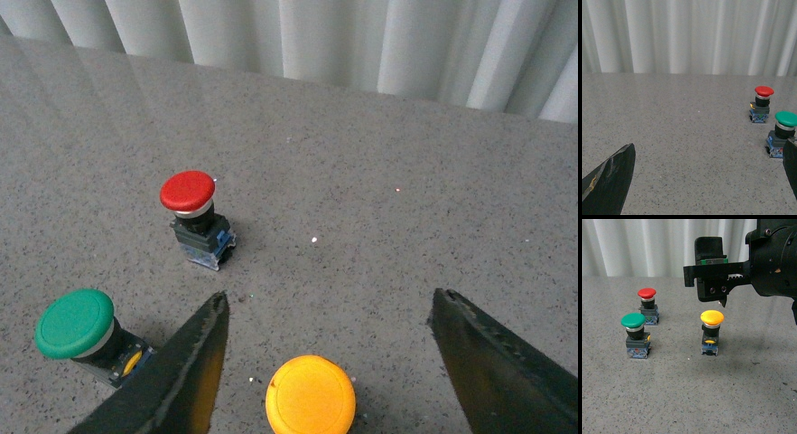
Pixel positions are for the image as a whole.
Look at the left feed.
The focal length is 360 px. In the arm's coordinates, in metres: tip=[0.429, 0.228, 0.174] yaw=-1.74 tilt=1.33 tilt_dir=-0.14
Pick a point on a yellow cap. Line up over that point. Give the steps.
Yellow cap: at (311, 396)
Going straight down, the gripper lands at: (322, 396)
Error right in the picture ≈ -0.005 m
Error up in the picture ≈ 0.000 m
Picture right, in the arm's axes = (cos(yaw), sin(yaw)) = (cos(-1.74), sin(-1.74)) = (-0.168, -0.986)
Picture up, in the arm's axes = (-sin(yaw), cos(yaw)) = (0.986, -0.168)
Move = error right × picture right + error up × picture up = -0.005 × (-0.168, -0.986) + 0.000 × (0.986, -0.168) = (0.001, 0.005) m
Target = tip + move = (0.429, 0.228) + (0.001, 0.005) = (0.430, 0.233) m
Distance to move = √(0.001² + 0.005²) = 0.005 m
Lined up already (within 0.02 m)? 0.005 < 0.02, so yes
